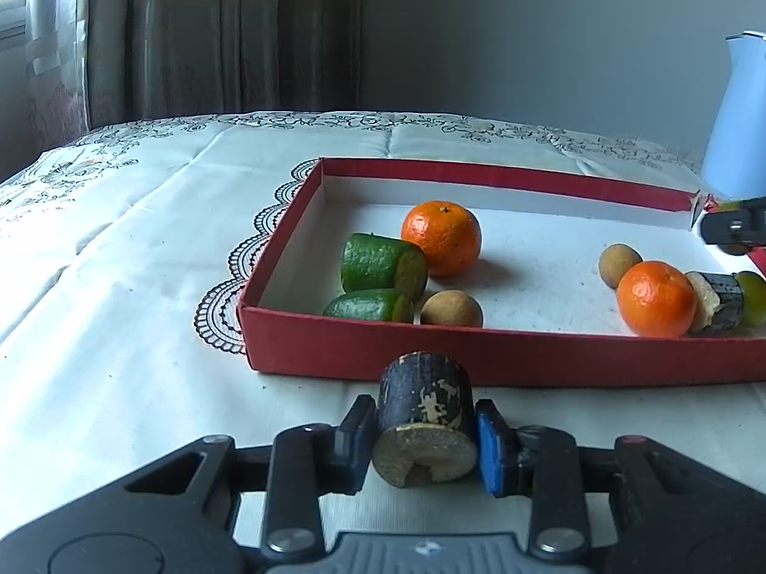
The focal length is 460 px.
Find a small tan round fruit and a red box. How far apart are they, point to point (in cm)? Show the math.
Small tan round fruit: pixel (455, 309), depth ≈ 19.3 cm
Red box: pixel (554, 223), depth ≈ 32.7 cm
Gap across the image ≈ 10.2 cm
Depth gap = 32.7 - 19.3 = 13.4 cm
Distance = √(gap across the image² + depth gap²) = √(10.2² + 13.4²) = 16.8 cm
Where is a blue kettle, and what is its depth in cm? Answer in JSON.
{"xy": [765, 128], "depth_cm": 42.1}
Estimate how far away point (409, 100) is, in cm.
123.0
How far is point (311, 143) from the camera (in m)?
0.46
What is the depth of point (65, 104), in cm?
53.4
